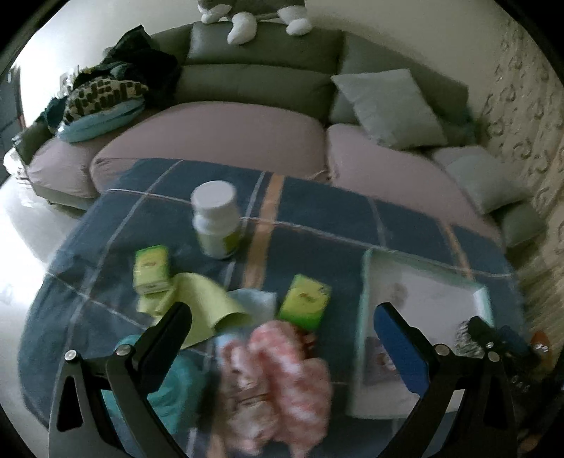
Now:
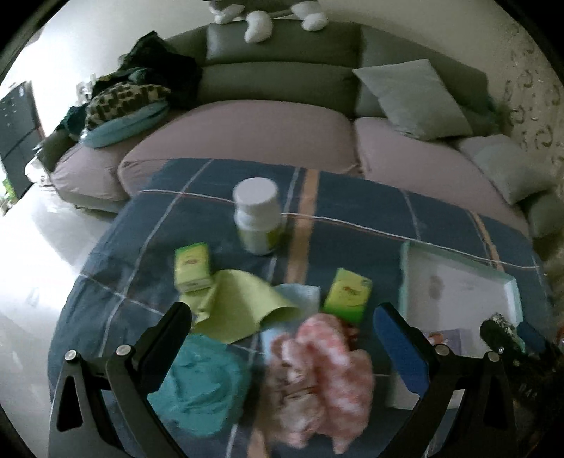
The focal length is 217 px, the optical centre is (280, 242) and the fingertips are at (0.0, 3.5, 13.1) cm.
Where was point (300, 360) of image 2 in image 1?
[250, 368]
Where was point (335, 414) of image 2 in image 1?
[290, 422]
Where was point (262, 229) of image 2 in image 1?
[220, 233]
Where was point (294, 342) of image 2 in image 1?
[245, 349]
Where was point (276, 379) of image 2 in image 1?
[229, 385]
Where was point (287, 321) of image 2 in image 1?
[241, 326]
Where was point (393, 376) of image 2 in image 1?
[352, 385]
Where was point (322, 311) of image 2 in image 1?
[277, 317]
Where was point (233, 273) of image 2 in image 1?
[190, 277]
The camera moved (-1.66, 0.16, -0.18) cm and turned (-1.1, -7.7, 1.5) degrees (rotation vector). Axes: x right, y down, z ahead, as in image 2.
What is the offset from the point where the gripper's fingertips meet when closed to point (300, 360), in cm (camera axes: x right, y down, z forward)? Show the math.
Same point in image 1: (250, 368)
Lens distortion: too large to triangulate
Depth by eye ≈ 15.1 cm
Right of the camera ≈ 1.5 cm
Down from the camera ≈ 9.3 cm
From the fingertips = (right, down, depth) − fingertips = (1.5, 9.3, 15.1) − (0.0, 3.5, 13.1) = (1.5, 5.8, 2.0) cm
Is that point where the fingertips would close? no
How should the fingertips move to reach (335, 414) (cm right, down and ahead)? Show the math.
Same point in image 1: (290, 422)
Lens distortion: too large to triangulate
Depth by eye ≈ 13.7 cm
Right of the camera ≈ 4.7 cm
Down from the camera ≈ 14.6 cm
From the fingertips = (right, down, depth) − fingertips = (4.7, 14.6, 13.7) − (0.0, 3.5, 13.1) = (4.7, 11.1, 0.6) cm
Is that point where the fingertips would close? no
